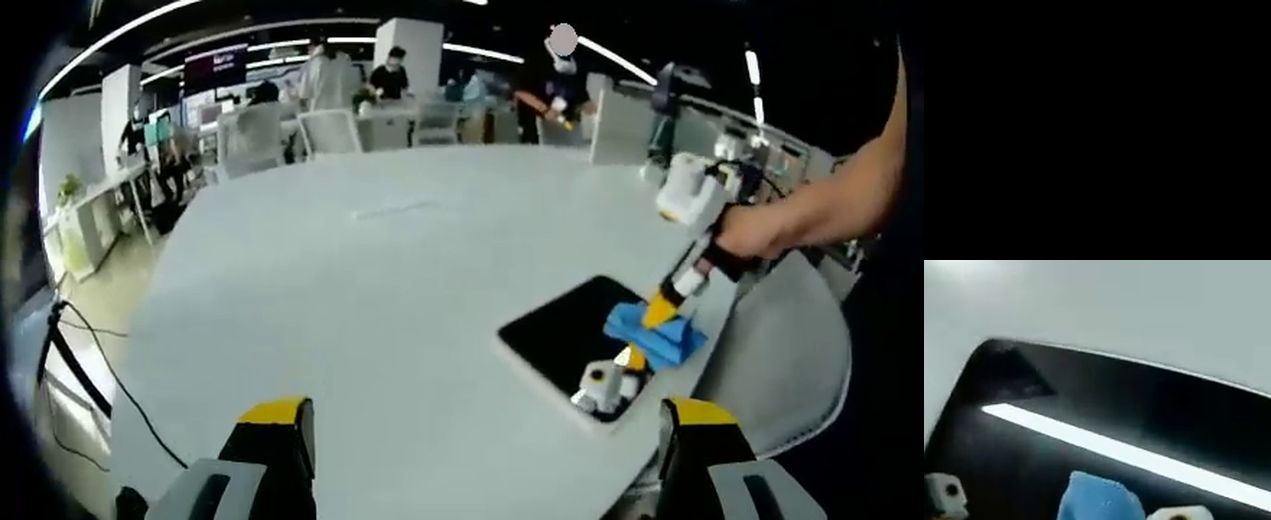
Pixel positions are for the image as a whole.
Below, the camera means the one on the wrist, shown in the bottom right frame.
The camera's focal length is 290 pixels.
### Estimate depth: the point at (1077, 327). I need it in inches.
It's roughly 7.7in from the lens.

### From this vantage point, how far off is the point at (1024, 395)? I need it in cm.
Approximately 17.5cm.

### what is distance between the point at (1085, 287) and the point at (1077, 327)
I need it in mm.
Roughly 42mm in a straight line.

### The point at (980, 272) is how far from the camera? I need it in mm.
Its depth is about 278mm.

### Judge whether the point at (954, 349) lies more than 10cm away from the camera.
yep

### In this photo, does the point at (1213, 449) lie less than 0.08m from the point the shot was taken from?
nope

